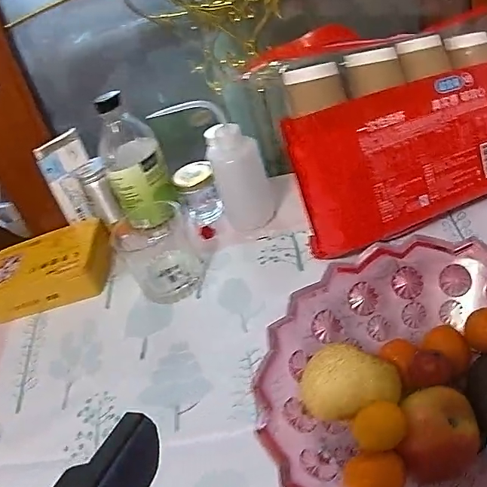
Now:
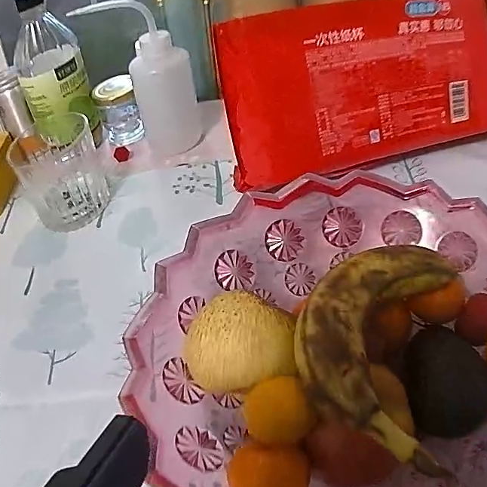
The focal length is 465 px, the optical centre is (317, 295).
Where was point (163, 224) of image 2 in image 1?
[256, 291]
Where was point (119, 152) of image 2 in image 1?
[204, 231]
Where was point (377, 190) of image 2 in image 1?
[432, 249]
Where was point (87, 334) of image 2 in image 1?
[206, 387]
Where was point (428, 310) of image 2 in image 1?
[481, 342]
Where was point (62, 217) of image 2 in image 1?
[165, 291]
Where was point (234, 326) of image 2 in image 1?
[340, 370]
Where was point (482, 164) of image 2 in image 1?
out of view
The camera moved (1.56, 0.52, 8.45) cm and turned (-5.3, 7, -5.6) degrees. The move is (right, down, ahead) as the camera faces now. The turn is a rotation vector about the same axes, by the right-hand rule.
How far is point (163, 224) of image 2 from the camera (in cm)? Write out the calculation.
Same point in image 1: (256, 291)
Lens distortion: too large to triangulate
Depth by eye: about 39.8 cm
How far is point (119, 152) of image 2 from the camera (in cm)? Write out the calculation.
Same point in image 1: (204, 231)
Lens distortion: too large to triangulate
Depth by eye: about 45.0 cm
